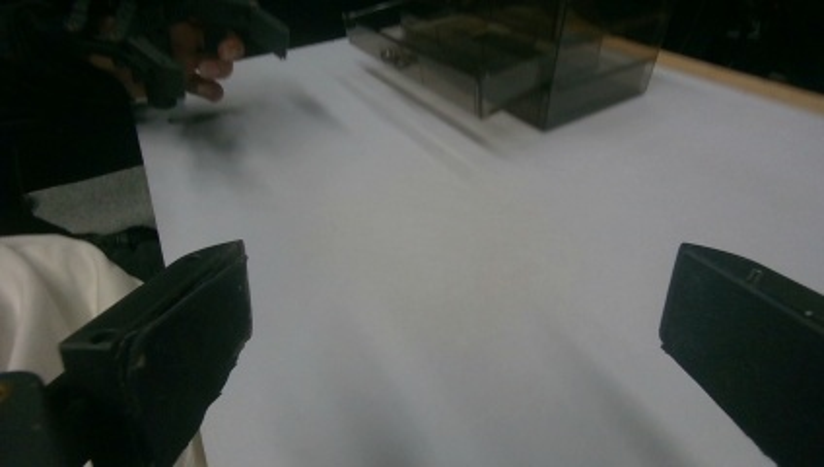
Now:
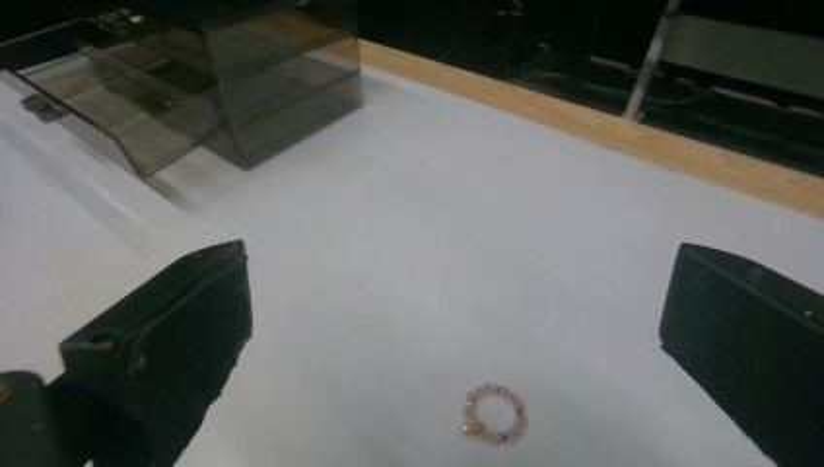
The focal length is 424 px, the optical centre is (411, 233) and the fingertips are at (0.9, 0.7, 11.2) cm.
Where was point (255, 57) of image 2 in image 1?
[587, 30]
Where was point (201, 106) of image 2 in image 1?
[526, 70]
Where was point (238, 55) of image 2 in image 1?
[576, 26]
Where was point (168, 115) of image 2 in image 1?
[496, 75]
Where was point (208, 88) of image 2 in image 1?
[535, 55]
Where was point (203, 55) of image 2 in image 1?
[545, 23]
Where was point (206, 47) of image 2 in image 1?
[561, 13]
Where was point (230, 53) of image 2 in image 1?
[572, 23]
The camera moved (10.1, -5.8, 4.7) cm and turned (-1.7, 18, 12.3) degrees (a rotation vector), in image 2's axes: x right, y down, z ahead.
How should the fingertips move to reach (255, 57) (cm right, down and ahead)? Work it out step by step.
Match in image 1: (587, 30)
Lens distortion: small
Corrected for the turn = (587, 30) rotated by (1.7, -18, -12.3) degrees = (402, 9)
Disparity in x = 402 − 255 = 147 px
Pixels from centre = 402 − 411 = -9 px
Depth = (focal length × move right − pixels from centre × move ahead) / disparity = (424 × 10.1 − (-9) × 4.7) / 147 = (4282.4 − (-42.3)) / 147 = 4324.7 / 147 = 29.4 cm
Right of the camera = (x − centre x) × depth / focal length = (255 − 411) × 29.4 / 424 = -10.8 cm
Down from the camera = (y − centre y) × depth / focal length = (57 − 233) × 29.4 / 424 = -12.2 cm
From the fingertips = (right, down, depth) − fingertips = (-10.8, -12.2, 29.4) − (0.9, 0.7, 11.2) = (-11.7, -12.9, 18.2) cm
Between the fingers? no
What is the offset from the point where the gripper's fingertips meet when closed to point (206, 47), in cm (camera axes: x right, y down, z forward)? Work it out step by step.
Match in image 1: (561, 13)
Lens distortion: small
Corrected for the turn = (561, 13) rotated by (1.7, -18, -12.3) degrees = (375, -6)
Disparity in x = 375 − 206 = 169 px
Pixels from centre = 375 − 411 = -36 px
Depth = (focal length × move right − pixels from centre × move ahead) / disparity = (424 × 10.1 − (-36) × 4.7) / 169 = (4282.4 − (-169.2)) / 169 = 4451.6 / 169 = 26.3 cm
Right of the camera = (x − centre x) × depth / focal length = (206 − 411) × 26.3 / 424 = -12.7 cm
Down from the camera = (y − centre y) × depth / focal length = (47 − 233) × 26.3 / 424 = -11.5 cm
From the fingertips = (right, down, depth) − fingertips = (-12.7, -11.5, 26.3) − (0.9, 0.7, 11.2) = (-13.6, -12.2, 15.1) cm
Between the fingers? no
